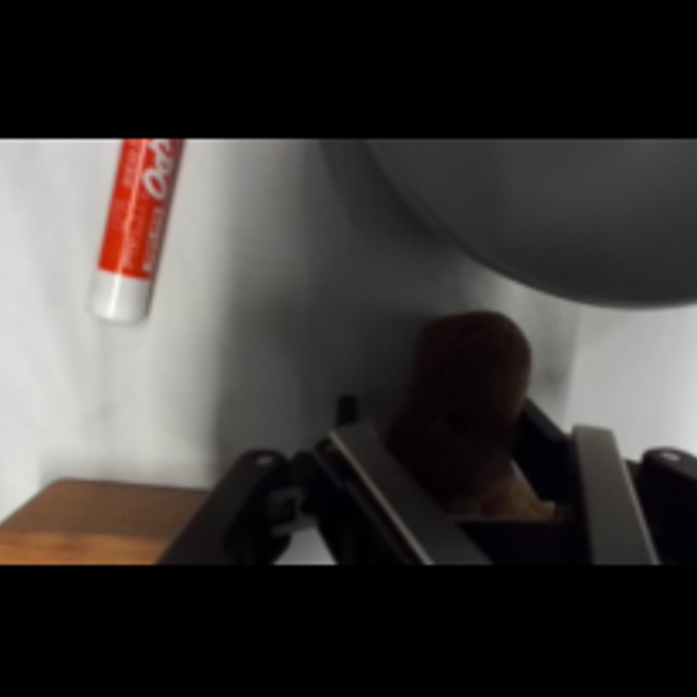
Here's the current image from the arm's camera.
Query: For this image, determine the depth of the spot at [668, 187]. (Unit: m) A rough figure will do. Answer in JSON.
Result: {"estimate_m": 0.15}
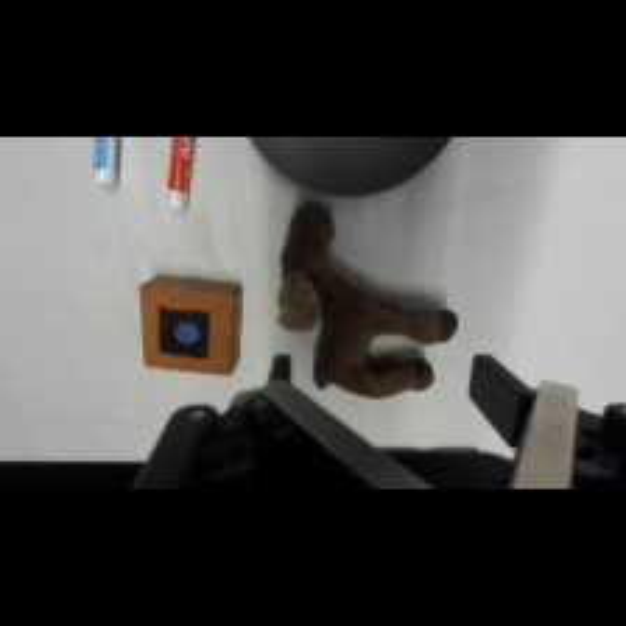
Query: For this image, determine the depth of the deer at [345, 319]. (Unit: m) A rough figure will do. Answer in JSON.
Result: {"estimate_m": 0.31}
